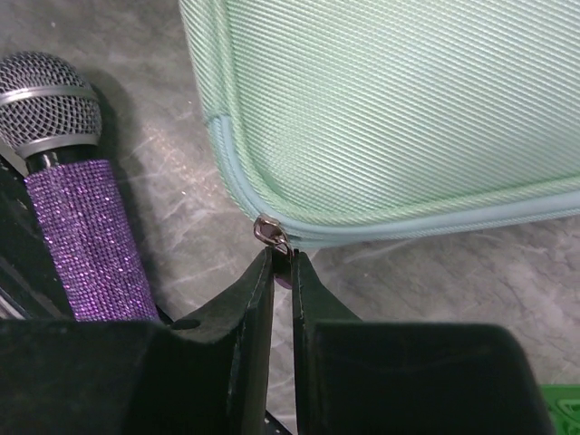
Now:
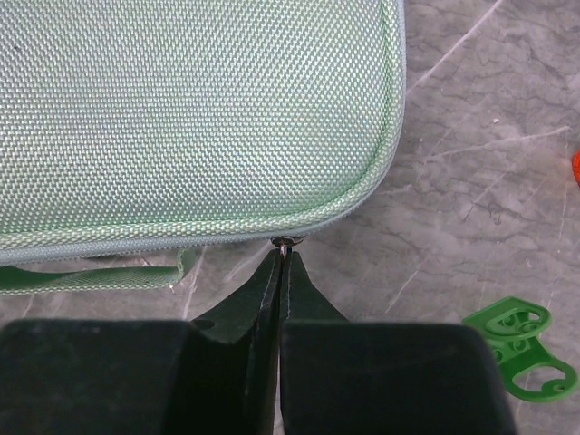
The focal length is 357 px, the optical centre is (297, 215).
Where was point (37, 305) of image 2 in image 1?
[180, 214]
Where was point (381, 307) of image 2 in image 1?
hidden
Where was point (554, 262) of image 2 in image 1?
out of view
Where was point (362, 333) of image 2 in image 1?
on the gripper
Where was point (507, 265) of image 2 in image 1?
out of view
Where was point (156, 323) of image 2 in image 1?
on the gripper
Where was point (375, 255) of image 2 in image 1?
[483, 296]
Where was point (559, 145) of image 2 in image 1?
out of view
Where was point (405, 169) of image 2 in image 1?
[548, 233]
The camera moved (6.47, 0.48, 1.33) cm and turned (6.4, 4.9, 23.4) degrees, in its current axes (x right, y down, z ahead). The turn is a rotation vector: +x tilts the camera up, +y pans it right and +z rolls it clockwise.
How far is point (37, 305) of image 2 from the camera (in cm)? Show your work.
In image 1: (180, 214)
Lens distortion: small
With the camera's turn undone = (180, 214) rotated by (-6.4, -4.9, -23.4) degrees = (162, 309)
Disparity in x = 162 − 37 = 125 px
Pixels from centre = 162 − 297 = -135 px
Depth = (focal length × move right − pixels from centre × move ahead) / disparity = (357 × 6.47 − (-135) × 1.33) / 125 = (2309.79 − (-179.55)) / 125 = 2489.34 / 125 = 19.9 cm
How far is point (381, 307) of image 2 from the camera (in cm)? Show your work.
In image 1: hidden, so can't triangulate
Depth by eye ≈ 20.7 cm
